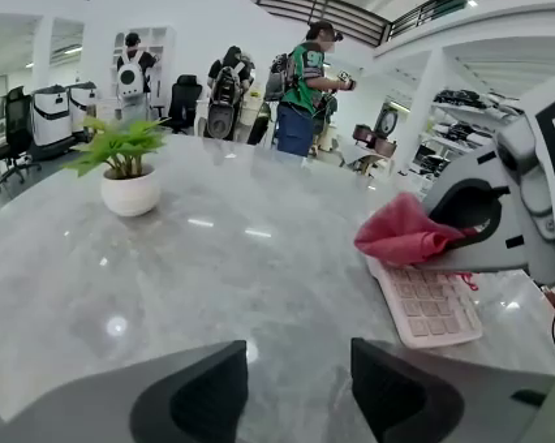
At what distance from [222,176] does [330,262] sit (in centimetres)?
22.6

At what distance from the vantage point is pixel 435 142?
199.0 cm

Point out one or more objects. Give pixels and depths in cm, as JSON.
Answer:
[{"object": "small potted plant", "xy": [127, 170], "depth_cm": 16.8}, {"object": "cloth", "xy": [404, 231], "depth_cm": 13.9}, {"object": "pale pink calculator", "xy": [431, 302], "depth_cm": 13.3}, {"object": "marble table", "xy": [134, 295], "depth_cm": 11.2}]

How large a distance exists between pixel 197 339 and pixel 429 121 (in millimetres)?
3132

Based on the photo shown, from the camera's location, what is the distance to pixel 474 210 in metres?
0.12

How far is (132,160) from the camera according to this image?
169mm

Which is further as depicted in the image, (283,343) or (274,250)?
(274,250)

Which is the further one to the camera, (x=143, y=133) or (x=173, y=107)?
(x=173, y=107)

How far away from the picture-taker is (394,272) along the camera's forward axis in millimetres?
155

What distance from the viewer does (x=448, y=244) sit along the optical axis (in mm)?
120

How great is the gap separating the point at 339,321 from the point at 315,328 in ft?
0.07

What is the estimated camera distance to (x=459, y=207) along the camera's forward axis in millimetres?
127

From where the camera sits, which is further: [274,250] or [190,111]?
[190,111]

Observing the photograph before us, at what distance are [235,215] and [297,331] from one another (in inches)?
5.73

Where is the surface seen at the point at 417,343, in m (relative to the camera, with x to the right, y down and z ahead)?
(0.100, 0.086, 0.104)

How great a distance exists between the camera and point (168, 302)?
0.374 ft

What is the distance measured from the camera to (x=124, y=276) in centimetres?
12.2

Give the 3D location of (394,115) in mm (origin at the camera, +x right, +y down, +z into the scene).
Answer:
(1200, -1166, 1782)
